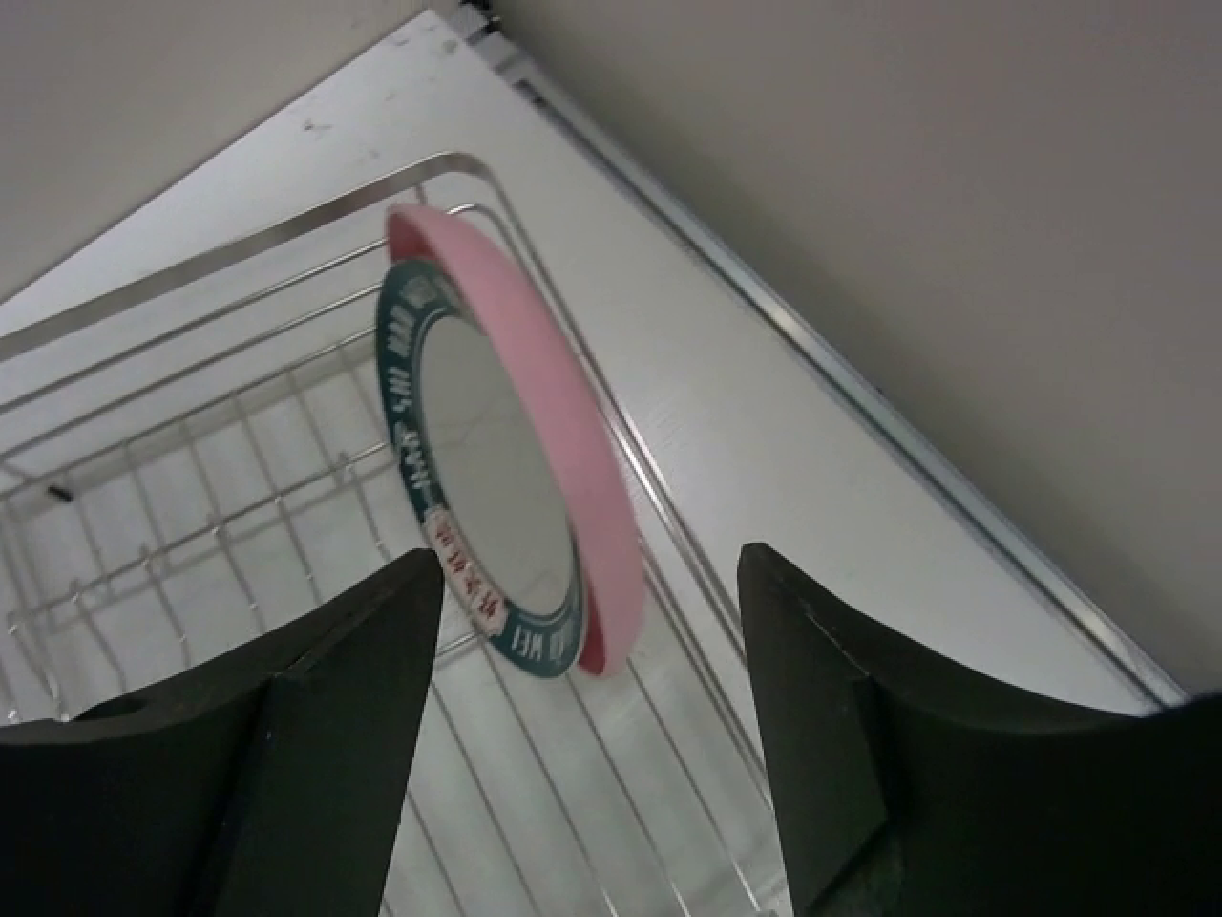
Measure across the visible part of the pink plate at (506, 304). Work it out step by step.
Physical size ≈ 15.3 cm
Edge pixels: (439, 210), (636, 637)
Size in pixels = sqrt((636 - 439)^2 + (637 - 210)^2) = 470 px
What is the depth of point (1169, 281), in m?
0.284
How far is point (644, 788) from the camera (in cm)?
37.9
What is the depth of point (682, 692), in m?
0.391
